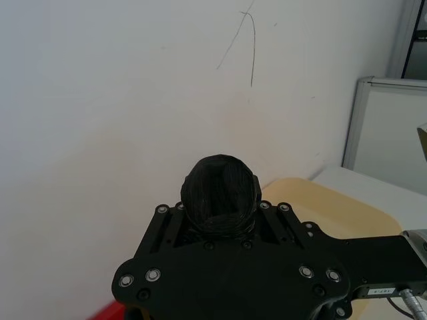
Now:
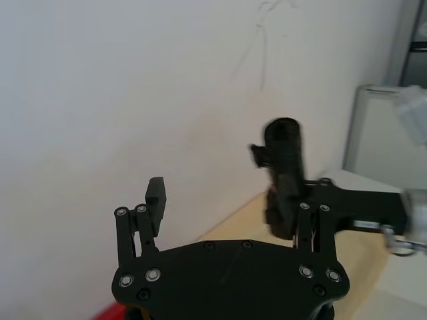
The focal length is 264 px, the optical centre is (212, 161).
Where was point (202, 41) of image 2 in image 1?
[177, 31]
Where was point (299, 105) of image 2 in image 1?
[293, 100]
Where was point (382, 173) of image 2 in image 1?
[382, 170]
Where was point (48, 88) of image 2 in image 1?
out of view
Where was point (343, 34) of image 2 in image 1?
[342, 23]
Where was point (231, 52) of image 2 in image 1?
[212, 43]
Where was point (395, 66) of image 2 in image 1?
[398, 57]
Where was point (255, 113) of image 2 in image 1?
[243, 109]
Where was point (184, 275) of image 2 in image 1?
on the gripper
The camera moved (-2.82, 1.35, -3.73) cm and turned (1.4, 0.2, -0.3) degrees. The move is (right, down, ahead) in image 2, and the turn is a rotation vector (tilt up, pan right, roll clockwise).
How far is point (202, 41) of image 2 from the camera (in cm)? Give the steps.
Match in image 1: (177, 31)
Lens distortion: small
Without the rotation = (177, 31) rotated by (-1.4, -0.2, 0.3) degrees = (177, 39)
Parallax in x = 177 - 202 = -25 px
Pixels from centre = 177 - 212 = -35 px
Depth = (focal length * move right - pixels from centre * move ahead) / parallax = (264 * (-2.82) - (-35) * (-3.73)) / (-25) = (-744.48 - 130.55) / (-25) = -875.03 / (-25) = 35.0 cm
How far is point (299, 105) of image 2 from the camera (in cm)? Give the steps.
Match in image 1: (293, 100)
Lens distortion: small
Without the rotation = (293, 100) rotated by (-1.4, -0.2, 0.3) degrees = (292, 107)
Parallax in x = 292 - 299 = -7 px, too small to triangulate
Estimated depth: about 60.8 cm
